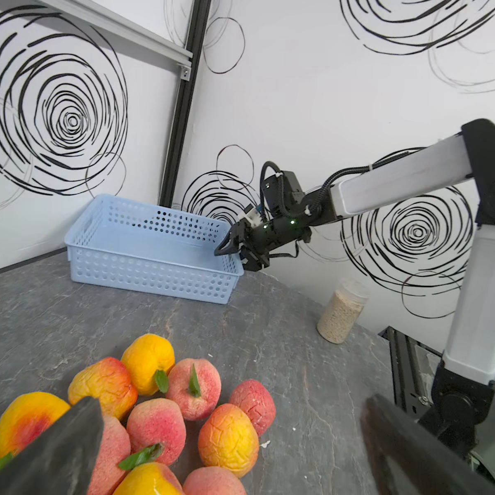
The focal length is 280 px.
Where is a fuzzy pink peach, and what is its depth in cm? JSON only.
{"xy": [195, 406], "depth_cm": 35.0}
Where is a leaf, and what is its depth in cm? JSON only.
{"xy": [148, 454], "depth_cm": 26.5}
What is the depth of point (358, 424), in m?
0.450
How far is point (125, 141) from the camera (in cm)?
70.4
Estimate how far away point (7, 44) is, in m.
0.422
